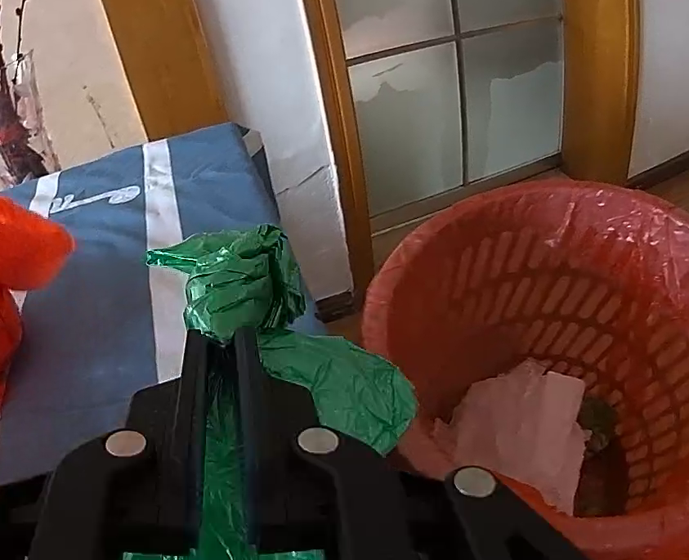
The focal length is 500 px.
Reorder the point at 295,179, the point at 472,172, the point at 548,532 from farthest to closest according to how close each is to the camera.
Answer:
1. the point at 472,172
2. the point at 295,179
3. the point at 548,532

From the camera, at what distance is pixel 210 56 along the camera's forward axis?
0.834 meters

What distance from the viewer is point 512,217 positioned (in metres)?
0.380

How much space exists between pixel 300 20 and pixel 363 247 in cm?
56.1

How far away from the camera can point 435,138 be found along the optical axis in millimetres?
1500

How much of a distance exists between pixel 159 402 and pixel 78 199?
16.89 inches

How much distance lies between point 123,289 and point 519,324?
0.336m

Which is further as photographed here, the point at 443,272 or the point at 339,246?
the point at 339,246

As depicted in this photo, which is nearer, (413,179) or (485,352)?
(485,352)

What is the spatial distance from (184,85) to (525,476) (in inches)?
32.60

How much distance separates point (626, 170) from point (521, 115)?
0.415 metres

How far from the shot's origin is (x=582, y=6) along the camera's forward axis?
1.282 metres

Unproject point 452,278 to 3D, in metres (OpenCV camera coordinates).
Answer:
(0.083, 0.000, 0.380)

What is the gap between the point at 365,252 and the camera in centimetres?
124.5

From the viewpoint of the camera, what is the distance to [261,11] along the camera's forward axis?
83.4cm

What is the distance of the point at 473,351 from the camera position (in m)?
0.439

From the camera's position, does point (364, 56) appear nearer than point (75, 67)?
No

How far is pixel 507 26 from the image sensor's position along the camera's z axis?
1359 millimetres

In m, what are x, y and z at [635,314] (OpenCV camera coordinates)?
(0.250, 0.036, 0.377)

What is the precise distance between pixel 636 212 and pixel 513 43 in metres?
1.288

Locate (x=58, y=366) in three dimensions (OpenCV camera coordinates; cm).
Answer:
(-17.2, 5.8, 27.2)

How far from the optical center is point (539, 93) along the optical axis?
5.056 ft

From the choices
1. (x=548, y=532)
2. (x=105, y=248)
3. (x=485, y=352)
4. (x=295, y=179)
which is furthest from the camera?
(x=295, y=179)
